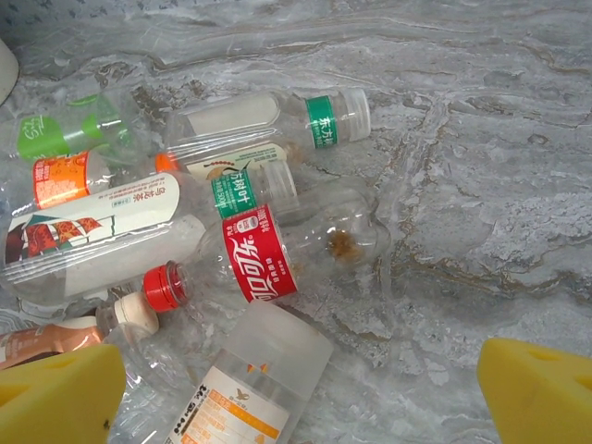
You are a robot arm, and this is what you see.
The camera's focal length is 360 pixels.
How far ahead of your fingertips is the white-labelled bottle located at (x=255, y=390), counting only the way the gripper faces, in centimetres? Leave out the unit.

5.5

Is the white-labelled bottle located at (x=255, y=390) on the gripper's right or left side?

left

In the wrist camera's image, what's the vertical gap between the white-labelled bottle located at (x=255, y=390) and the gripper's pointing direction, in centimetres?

down by 7.8

